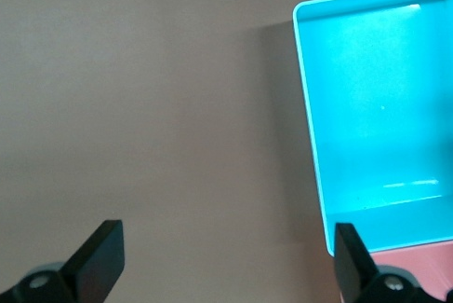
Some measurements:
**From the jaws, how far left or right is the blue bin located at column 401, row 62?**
22.7 cm to the right

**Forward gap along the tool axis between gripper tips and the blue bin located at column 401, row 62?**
37.0 cm

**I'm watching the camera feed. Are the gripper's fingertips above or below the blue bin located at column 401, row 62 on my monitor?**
below

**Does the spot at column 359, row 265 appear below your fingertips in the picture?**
yes

